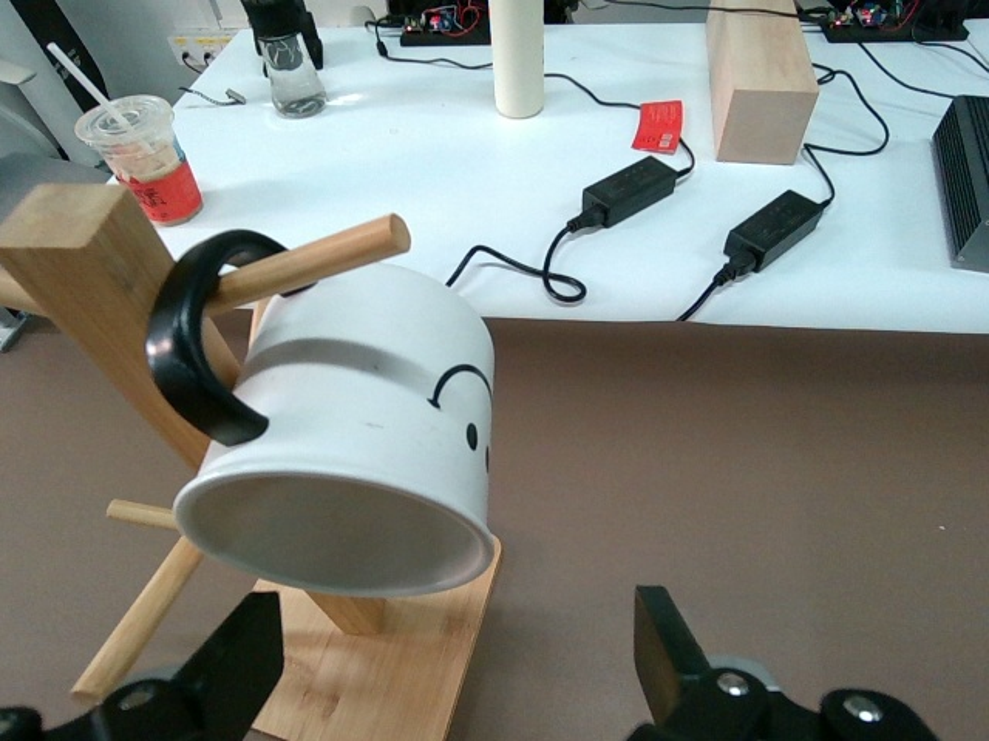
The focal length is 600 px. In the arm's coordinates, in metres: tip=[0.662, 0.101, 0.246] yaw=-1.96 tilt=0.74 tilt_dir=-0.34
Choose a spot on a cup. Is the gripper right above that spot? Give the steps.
Cup: pixel (363, 433)
Going straight down, the gripper lands at: (505, 728)
Error right in the picture ~ -0.023 m
Error up in the picture ~ 0.034 m
Picture right, in the arm's axes = (cos(yaw), sin(yaw)) = (cos(-1.96), sin(-1.96)) = (-0.379, -0.925)
Picture up, in the arm's axes = (-sin(yaw), cos(yaw)) = (0.925, -0.379)
Move = error right * picture right + error up * picture up = -0.023 * (-0.379, -0.925) + 0.034 * (0.925, -0.379) = (0.040, 0.008) m
Target = tip + move = (0.662, 0.101) + (0.040, 0.008) = (0.702, 0.109) m
Distance to move = sqrt(0.040**2 + 0.008**2) = 0.041 m
Lined up (within 0.02 m)? 0.041 >= 0.02, so no
